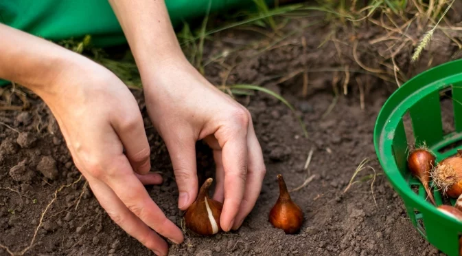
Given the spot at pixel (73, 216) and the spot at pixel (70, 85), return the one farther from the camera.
the spot at pixel (73, 216)
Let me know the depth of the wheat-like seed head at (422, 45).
79.4 cm
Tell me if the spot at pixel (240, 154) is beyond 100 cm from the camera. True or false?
false
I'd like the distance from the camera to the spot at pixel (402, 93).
79.4 cm
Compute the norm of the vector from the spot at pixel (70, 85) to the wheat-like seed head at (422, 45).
35.9 cm
